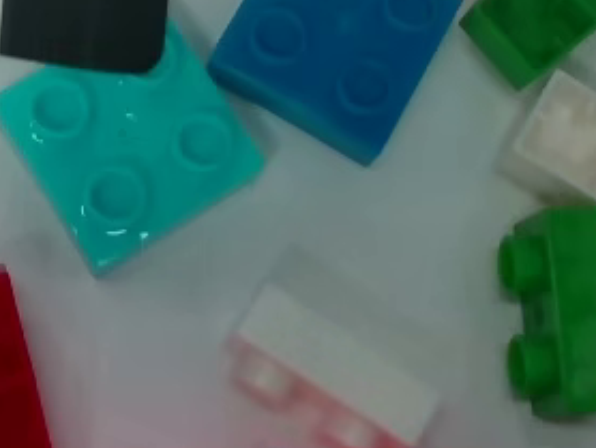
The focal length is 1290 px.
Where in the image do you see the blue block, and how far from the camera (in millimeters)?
(337, 33), 205 millimeters

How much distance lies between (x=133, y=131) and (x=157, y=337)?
0.03 meters

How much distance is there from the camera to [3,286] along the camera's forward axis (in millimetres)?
190

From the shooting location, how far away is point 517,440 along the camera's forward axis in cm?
20.8

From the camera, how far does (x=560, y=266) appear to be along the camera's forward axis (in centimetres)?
20.2

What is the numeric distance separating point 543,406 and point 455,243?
1.13 inches

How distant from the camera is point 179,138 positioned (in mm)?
199

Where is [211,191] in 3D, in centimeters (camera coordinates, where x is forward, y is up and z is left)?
(20.0, 0.5, 1.3)

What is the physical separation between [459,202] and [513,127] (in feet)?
0.05

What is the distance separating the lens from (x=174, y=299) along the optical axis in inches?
7.96

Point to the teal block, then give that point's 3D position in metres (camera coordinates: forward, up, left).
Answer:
(127, 157), at (0.198, 0.010, 0.026)

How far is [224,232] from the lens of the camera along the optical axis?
20.5 centimetres

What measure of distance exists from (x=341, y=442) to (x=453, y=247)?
38 mm

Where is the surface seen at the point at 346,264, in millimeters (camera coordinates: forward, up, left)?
(208, -6, -8)

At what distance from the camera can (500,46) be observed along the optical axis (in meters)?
0.21

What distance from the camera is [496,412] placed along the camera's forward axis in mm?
208
